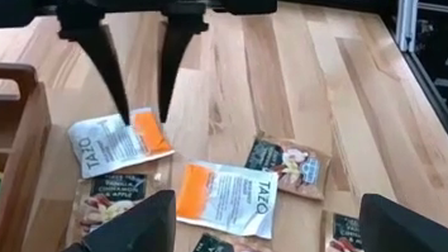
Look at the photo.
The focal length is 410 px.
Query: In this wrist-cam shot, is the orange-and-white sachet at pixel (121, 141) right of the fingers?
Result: no
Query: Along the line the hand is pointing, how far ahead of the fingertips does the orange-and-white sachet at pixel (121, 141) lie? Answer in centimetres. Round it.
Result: 25 centimetres
